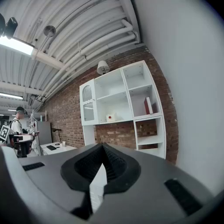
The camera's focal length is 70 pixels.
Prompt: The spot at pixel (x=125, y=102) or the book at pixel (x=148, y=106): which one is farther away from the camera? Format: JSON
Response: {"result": "spot at pixel (x=125, y=102)"}

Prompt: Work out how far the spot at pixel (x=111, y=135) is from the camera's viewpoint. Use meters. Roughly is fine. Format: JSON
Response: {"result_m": 1.05}

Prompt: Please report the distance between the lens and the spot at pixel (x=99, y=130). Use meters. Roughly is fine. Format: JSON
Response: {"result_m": 1.14}

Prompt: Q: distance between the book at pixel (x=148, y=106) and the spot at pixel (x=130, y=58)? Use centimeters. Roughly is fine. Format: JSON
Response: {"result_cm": 101}

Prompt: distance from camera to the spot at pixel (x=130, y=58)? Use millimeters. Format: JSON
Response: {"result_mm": 1031}

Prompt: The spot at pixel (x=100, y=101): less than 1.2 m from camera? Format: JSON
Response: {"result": true}

